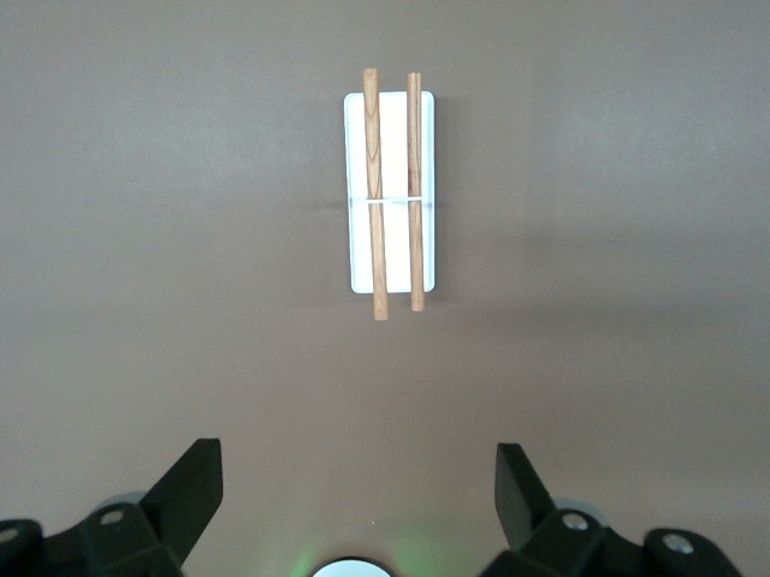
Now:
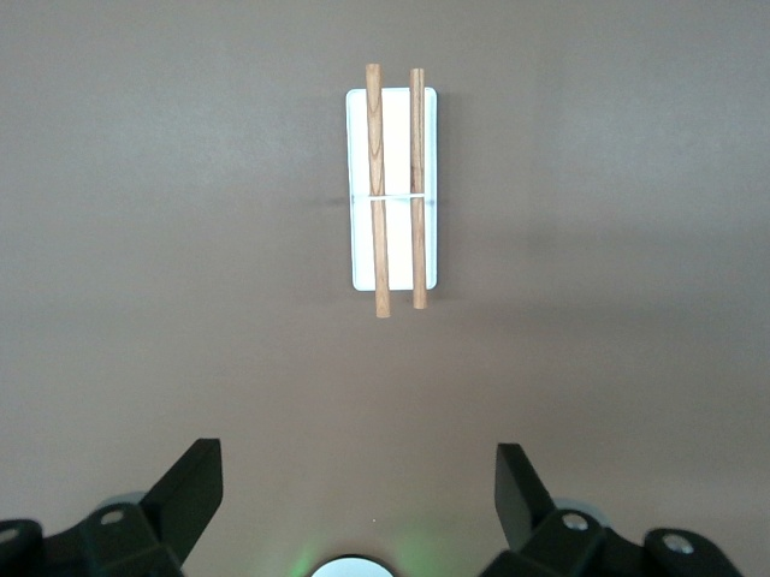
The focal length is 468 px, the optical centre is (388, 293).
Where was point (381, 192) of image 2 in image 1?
[379, 196]
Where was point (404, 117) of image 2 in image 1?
[402, 120]
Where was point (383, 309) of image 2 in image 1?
[381, 311]
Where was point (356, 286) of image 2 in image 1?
[354, 289]
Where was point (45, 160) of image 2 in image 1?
[45, 164]
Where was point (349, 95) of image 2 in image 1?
[347, 99]
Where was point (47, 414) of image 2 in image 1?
[47, 417]
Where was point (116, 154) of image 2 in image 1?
[115, 158]
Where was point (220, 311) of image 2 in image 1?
[219, 314]
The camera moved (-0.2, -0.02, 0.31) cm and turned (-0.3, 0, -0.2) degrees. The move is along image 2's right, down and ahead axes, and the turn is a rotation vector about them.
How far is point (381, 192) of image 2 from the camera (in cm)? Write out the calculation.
In image 1: (379, 196)
Lens distortion: small
With the camera's turn undone = (379, 196) rotated by (0.3, 0, 0.2) degrees = (379, 193)
Parallax in x = 379 - 381 = -2 px, too small to triangulate
Estimated depth ≈ 44.9 cm
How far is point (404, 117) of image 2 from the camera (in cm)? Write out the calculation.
In image 1: (402, 120)
Lens distortion: small
With the camera's turn undone = (402, 120) rotated by (0.3, 0, 0.2) degrees = (403, 117)
Parallax in x = 403 - 404 = -1 px, too small to triangulate
Estimated depth ≈ 54.6 cm
